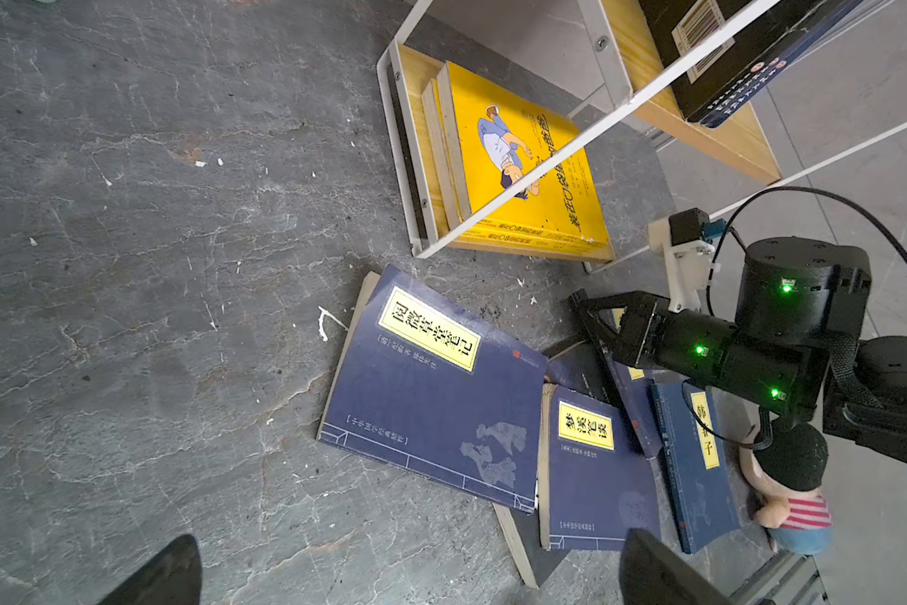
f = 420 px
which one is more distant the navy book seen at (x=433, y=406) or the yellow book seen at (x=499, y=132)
the yellow book

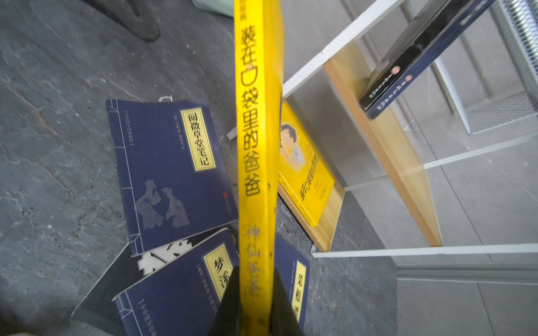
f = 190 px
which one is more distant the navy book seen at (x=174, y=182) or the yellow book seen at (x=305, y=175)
the yellow book

